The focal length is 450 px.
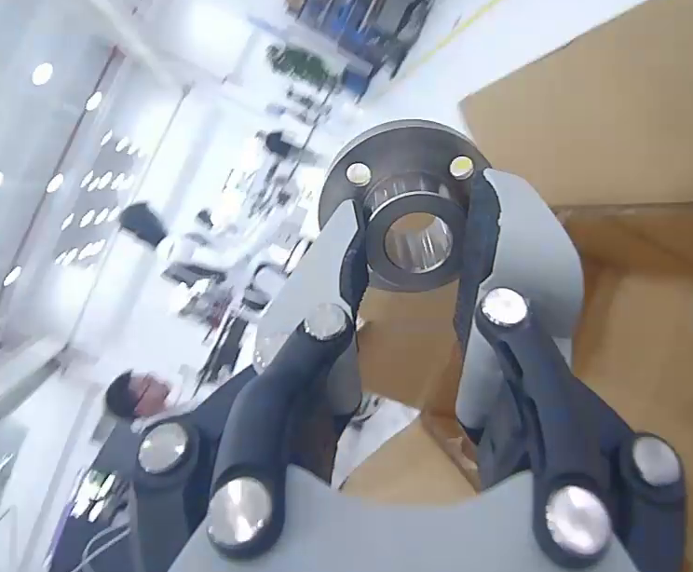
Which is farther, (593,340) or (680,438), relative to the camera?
(593,340)

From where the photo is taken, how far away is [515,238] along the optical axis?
0.322 ft

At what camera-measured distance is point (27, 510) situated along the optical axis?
6646mm

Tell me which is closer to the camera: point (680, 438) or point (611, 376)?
point (680, 438)

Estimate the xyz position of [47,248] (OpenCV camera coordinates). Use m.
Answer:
(-4.191, -0.540, 6.827)

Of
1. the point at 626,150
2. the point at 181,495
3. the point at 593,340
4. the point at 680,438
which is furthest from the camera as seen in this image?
the point at 593,340

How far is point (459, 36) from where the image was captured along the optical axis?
352.3 cm

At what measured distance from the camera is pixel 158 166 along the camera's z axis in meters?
7.483

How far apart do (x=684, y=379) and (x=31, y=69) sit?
683.1cm

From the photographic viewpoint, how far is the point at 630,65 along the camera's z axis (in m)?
0.221

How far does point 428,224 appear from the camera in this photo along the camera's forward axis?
0.128 metres

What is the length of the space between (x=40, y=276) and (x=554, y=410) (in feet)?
27.447

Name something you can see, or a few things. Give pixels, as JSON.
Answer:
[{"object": "silver flanged metal bearing", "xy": [399, 171]}]

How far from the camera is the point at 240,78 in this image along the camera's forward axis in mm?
7173

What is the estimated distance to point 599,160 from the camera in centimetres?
28.3

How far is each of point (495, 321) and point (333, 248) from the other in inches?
1.70

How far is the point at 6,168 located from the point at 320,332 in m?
7.117

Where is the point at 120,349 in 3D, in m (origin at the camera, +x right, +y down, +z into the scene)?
(-3.364, 0.927, 7.411)
